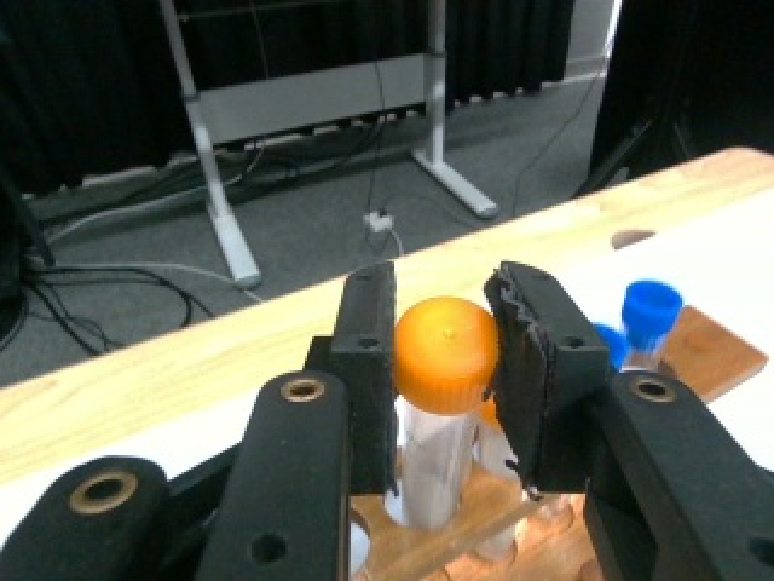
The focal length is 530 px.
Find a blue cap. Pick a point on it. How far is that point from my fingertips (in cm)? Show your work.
Where the fingertips would meet: pixel (441, 326), depth ≈ 11.4 cm
Blue cap: pixel (651, 308), depth ≈ 15.6 cm
Forward = object depth − fingertip depth = 15.6 − 11.4 = 4.2 cm
Right of the fingertips ≈ 6.6 cm
Down from the fingertips ≈ -0.2 cm
Distance = √(forward² + right² + down²) = √(4.2² + 6.6² + (-0.2)²) = 7.8 cm
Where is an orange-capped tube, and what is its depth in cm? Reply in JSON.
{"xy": [443, 335], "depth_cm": 8.6}
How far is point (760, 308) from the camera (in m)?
0.334
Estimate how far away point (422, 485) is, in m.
0.109
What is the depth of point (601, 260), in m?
0.380
